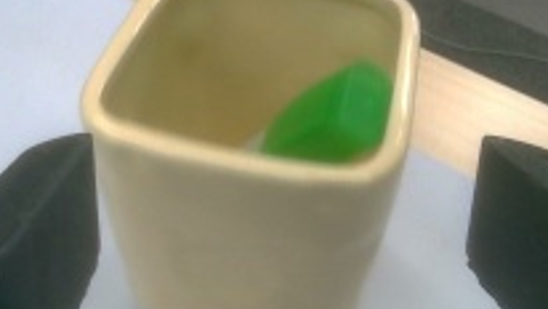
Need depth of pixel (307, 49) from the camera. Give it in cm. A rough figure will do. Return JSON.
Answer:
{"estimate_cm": 20}
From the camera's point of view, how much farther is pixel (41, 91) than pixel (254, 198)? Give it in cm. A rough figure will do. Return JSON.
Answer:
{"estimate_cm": 16}
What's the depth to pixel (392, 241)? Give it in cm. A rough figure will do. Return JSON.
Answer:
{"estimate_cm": 26}
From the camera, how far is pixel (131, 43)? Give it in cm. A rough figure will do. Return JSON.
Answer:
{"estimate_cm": 16}
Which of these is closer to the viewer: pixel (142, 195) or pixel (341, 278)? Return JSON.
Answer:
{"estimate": "pixel (142, 195)"}
